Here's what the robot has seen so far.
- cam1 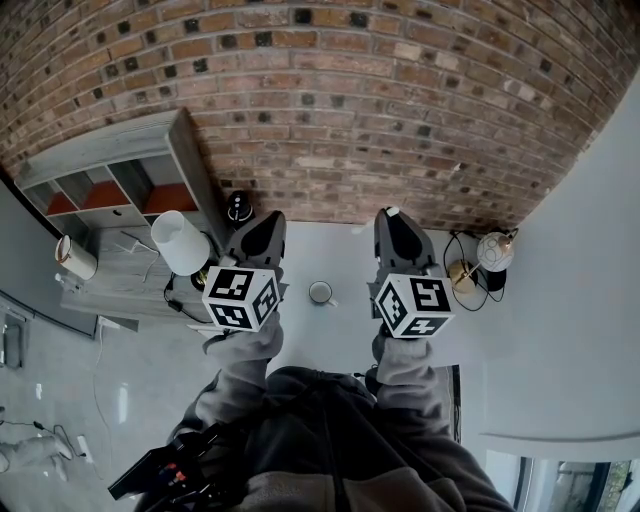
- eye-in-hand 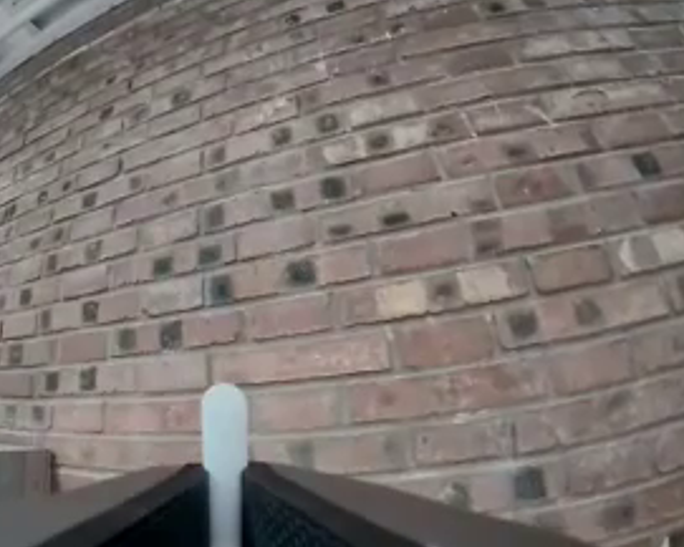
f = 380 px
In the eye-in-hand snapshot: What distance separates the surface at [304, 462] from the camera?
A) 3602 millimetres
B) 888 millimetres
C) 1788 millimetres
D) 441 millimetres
D
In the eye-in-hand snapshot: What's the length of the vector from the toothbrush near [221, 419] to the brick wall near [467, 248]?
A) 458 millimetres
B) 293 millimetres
A
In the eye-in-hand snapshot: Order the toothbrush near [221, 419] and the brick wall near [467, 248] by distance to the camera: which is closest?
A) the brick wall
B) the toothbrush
B
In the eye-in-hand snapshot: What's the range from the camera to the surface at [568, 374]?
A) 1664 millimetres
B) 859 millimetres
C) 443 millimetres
C
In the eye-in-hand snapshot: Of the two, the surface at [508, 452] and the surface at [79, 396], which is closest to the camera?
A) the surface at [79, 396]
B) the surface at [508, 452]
B
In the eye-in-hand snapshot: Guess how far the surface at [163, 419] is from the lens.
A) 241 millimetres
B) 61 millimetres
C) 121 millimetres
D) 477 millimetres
D
